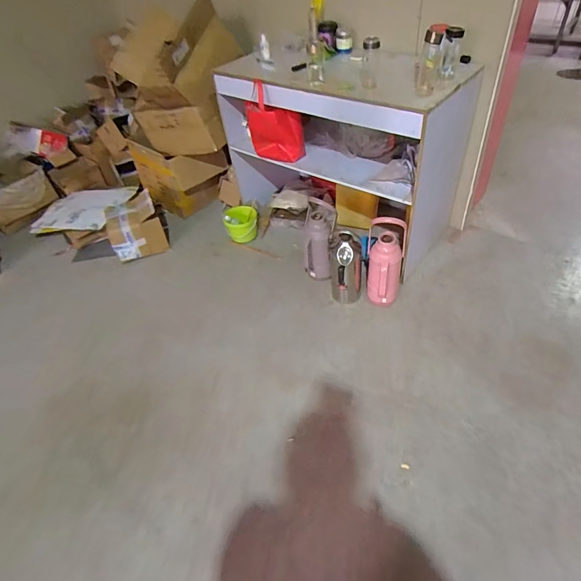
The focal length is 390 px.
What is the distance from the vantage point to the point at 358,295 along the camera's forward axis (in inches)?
73.80

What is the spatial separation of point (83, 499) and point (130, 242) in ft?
3.936

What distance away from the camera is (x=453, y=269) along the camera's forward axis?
1.957 meters

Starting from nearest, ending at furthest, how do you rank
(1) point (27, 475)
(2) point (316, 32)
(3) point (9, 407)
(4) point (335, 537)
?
(4) point (335, 537), (1) point (27, 475), (3) point (9, 407), (2) point (316, 32)

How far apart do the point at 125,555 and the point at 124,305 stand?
1.034 m

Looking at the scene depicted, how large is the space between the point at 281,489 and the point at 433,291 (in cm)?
111.9

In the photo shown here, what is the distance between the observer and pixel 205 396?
1.607m

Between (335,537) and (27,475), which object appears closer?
(335,537)

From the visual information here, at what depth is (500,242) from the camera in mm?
2097

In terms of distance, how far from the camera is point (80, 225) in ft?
7.206

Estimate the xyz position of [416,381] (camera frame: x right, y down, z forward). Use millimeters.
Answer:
(513, 369, 1546)

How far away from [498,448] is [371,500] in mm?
511

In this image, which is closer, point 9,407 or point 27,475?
point 27,475

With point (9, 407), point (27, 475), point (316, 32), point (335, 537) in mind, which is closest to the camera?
point (335, 537)

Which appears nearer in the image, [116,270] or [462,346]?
[462,346]

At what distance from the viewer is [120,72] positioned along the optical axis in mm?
2441

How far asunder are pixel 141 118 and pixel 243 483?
1.876 m

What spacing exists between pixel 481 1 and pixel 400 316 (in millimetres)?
1342

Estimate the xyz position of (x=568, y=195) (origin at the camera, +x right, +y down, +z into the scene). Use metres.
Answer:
(1.680, -0.573, 2.216)

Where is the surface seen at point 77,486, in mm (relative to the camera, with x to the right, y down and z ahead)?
(-736, 681, 1411)

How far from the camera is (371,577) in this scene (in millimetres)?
1125

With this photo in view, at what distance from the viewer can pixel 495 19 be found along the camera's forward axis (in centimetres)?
149.1

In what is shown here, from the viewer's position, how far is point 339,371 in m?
1.628
